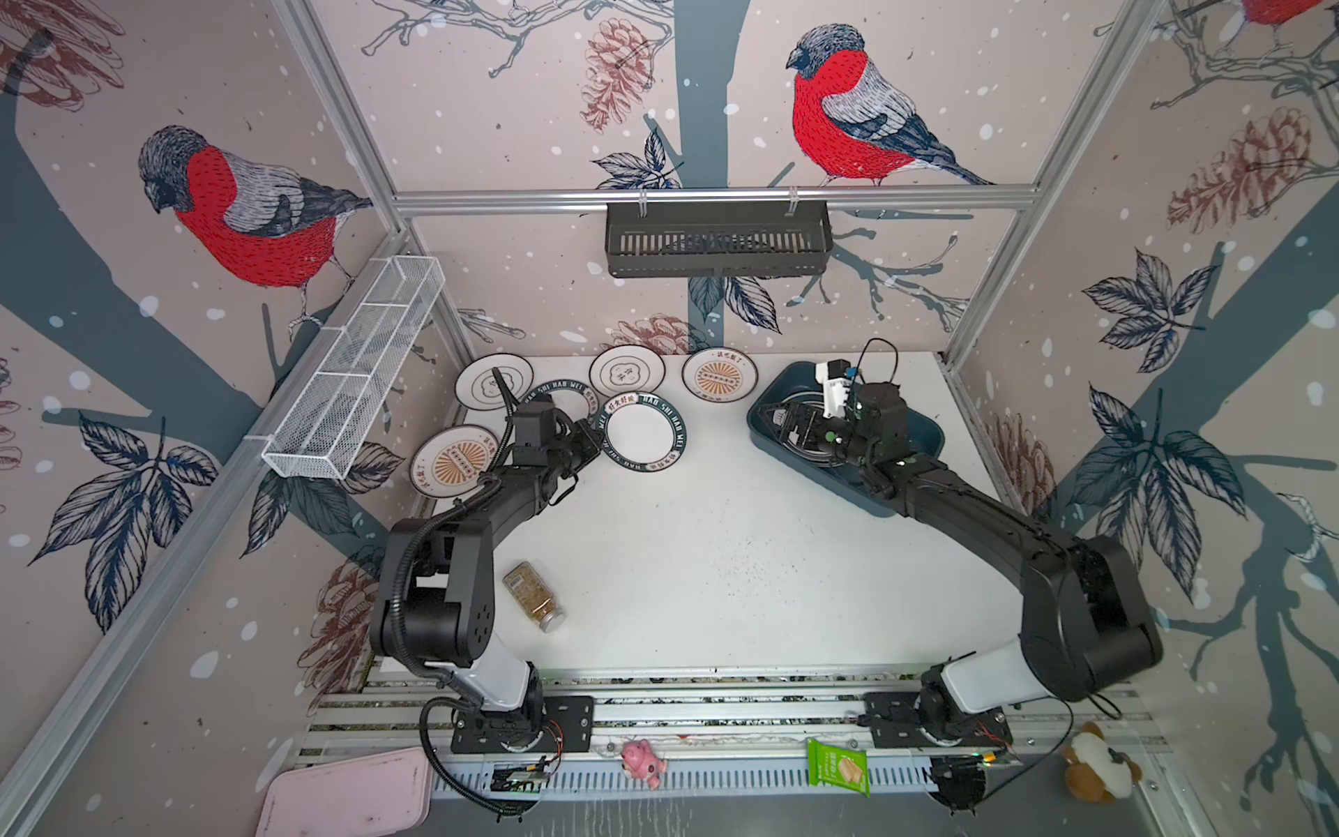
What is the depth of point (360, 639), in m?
0.87
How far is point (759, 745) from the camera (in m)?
0.73
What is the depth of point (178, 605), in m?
0.52
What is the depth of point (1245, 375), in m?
0.59
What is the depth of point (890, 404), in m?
0.66
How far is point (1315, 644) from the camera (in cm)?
53.8
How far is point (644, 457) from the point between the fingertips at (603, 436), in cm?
8.6
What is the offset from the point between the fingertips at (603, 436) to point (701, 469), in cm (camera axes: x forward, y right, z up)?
7.3, 18.6, -7.2
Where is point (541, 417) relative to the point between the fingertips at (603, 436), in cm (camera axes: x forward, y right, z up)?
-21.1, -5.6, 4.1
